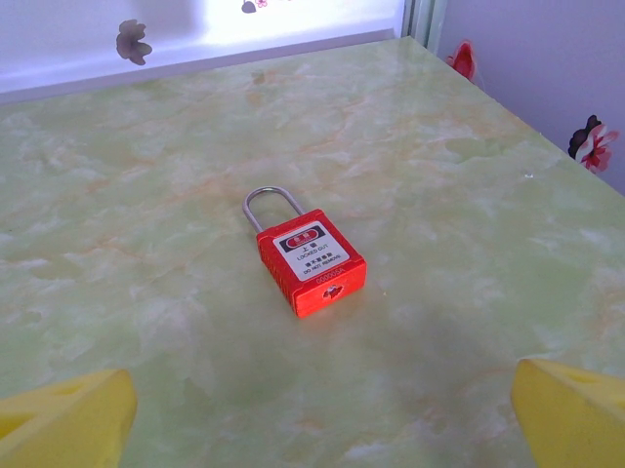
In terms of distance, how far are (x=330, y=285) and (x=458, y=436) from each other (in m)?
0.080

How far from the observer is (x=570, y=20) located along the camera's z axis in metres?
0.287

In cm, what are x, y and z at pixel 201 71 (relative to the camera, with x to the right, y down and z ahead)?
(-11.3, -16.3, 37.6)

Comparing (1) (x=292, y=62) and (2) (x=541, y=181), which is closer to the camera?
(2) (x=541, y=181)

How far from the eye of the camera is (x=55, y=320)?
187 mm

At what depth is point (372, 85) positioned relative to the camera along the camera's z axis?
34.3cm

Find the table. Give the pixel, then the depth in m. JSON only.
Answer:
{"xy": [146, 195], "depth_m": 0.250}

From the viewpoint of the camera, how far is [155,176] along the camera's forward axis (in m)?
0.263

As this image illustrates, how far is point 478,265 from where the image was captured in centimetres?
20.2

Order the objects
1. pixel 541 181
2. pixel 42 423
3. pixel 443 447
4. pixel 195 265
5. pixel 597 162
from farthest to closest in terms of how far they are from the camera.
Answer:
pixel 597 162
pixel 541 181
pixel 195 265
pixel 443 447
pixel 42 423

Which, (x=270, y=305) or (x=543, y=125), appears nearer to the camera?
(x=270, y=305)

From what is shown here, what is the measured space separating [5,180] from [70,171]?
0.044 metres

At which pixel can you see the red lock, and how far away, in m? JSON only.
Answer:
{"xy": [311, 258], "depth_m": 0.183}

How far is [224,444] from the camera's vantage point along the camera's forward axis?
0.147 meters

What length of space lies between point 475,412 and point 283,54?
0.394 metres

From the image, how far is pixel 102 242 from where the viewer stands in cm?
22.3

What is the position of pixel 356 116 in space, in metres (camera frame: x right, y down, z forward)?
(0.034, -0.096, 0.308)

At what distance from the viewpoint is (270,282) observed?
0.654 feet

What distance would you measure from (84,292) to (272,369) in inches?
4.37
